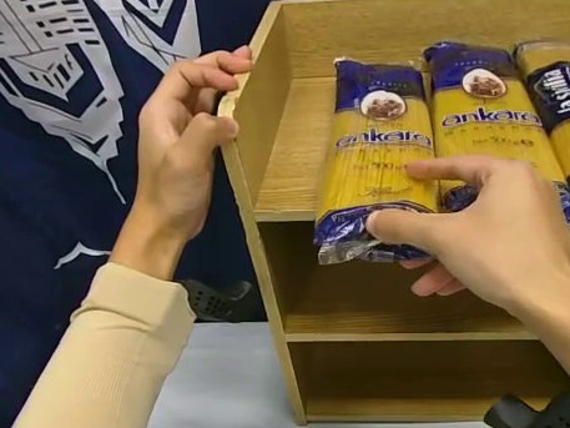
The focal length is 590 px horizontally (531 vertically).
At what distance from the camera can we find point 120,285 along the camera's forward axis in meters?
0.39

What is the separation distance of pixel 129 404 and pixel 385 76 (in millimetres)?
368

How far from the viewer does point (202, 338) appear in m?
0.75

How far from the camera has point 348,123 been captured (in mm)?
491

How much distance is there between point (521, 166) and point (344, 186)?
12.2 cm

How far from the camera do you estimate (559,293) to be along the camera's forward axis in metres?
0.28

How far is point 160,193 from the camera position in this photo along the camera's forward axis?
0.40 metres

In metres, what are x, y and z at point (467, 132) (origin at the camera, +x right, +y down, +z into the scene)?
(0.138, -0.069, 0.452)

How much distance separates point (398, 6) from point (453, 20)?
0.174 ft

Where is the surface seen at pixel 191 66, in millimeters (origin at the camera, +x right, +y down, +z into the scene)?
(-61, -109, 436)

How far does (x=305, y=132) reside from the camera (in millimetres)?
535

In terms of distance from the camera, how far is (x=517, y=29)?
1.883 ft

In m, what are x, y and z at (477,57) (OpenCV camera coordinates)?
(0.176, -0.157, 0.555)

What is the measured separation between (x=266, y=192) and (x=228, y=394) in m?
0.33

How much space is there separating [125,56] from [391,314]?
1.204 ft

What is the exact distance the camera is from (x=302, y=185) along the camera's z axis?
1.511ft

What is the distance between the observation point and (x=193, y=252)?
3.099ft
